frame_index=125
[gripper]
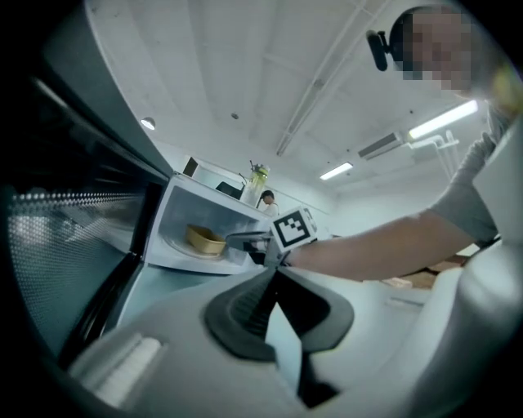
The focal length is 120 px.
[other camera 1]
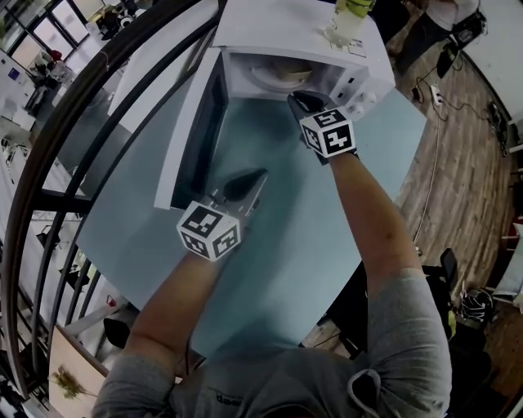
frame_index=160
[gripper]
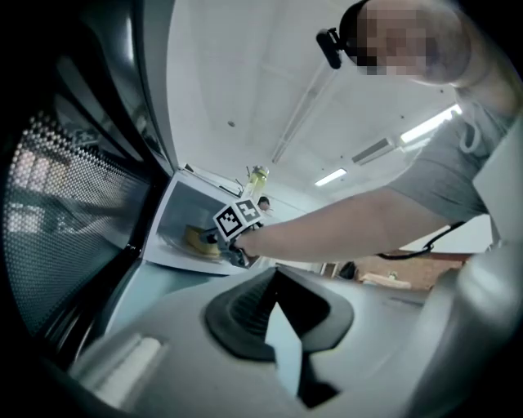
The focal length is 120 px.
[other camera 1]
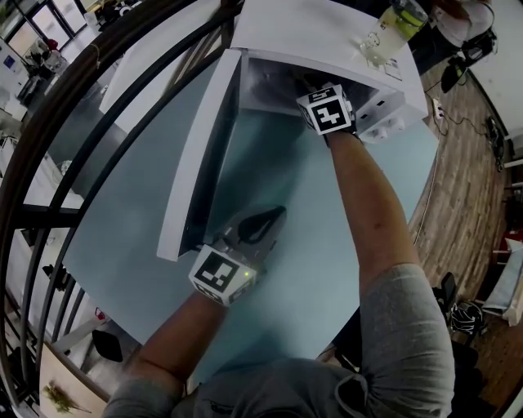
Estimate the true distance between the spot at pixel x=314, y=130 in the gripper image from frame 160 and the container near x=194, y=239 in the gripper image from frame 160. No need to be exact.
About 11 feet
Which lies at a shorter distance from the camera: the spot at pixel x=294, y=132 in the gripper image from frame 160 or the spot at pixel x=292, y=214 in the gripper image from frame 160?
The spot at pixel x=294, y=132 in the gripper image from frame 160
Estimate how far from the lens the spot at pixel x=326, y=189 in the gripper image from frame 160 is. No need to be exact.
About 16 feet
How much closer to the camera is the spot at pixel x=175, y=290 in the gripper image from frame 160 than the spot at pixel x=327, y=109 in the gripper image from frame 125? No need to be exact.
6 feet
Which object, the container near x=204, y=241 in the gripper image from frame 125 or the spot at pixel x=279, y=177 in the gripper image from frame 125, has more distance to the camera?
The spot at pixel x=279, y=177 in the gripper image from frame 125
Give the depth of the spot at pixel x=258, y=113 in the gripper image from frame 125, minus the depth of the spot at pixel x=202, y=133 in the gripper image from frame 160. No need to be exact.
-3 feet
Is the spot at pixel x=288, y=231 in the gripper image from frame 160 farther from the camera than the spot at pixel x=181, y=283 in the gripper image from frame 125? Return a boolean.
False
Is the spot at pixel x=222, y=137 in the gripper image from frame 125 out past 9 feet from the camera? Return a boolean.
True
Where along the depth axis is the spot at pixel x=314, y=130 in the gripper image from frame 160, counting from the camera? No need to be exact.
About 9 feet
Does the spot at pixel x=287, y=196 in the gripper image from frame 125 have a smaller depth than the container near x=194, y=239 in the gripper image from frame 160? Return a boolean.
False
